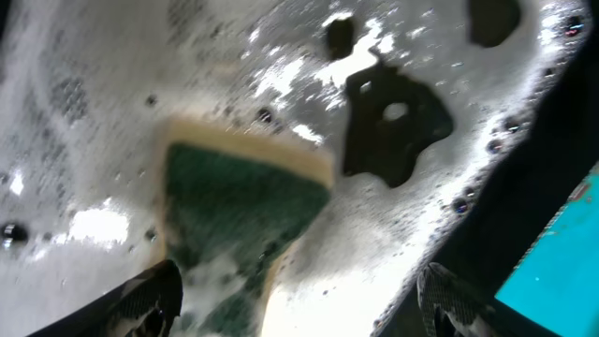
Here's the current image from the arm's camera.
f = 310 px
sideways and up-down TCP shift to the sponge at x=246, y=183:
2 centimetres left, then 3 centimetres up
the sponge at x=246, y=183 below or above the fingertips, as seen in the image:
above
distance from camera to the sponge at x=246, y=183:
9 centimetres
